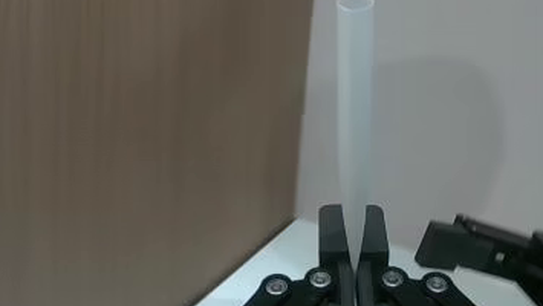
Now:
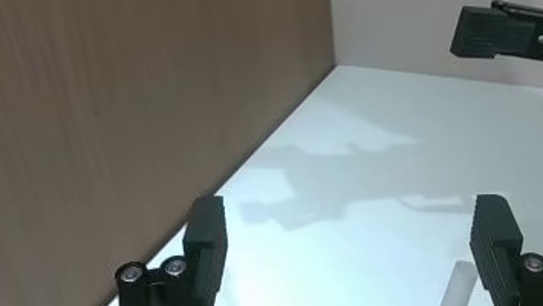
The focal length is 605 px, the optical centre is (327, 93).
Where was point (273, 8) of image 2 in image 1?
[243, 157]
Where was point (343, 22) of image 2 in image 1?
[307, 177]
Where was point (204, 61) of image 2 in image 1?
[168, 203]
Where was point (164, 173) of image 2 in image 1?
out of view
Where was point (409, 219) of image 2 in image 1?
out of view
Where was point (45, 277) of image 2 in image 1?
out of view
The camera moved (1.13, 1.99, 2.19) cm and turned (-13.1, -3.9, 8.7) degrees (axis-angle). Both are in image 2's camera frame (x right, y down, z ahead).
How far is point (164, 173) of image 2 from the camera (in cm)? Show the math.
Same point in image 1: out of view, so can't triangulate
Depth by eye ≈ 51.8 cm
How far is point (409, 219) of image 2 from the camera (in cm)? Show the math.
Same point in image 1: out of view, so can't triangulate
Depth by eye ≈ 53.6 cm
